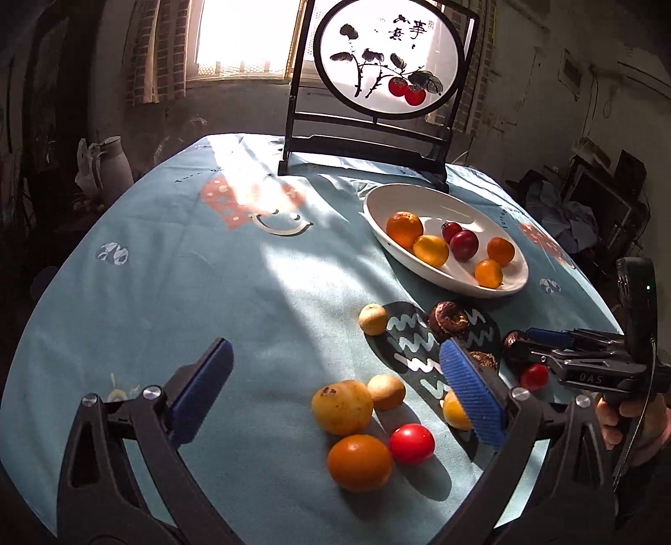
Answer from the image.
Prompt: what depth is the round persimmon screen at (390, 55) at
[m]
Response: 0.37 m

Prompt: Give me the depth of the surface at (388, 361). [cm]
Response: 20 cm

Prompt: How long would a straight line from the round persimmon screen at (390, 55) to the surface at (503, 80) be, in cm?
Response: 105 cm

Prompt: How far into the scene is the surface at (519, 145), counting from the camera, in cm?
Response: 107 cm

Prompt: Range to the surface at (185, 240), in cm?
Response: 25 cm

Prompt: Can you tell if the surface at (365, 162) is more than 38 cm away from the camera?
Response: yes

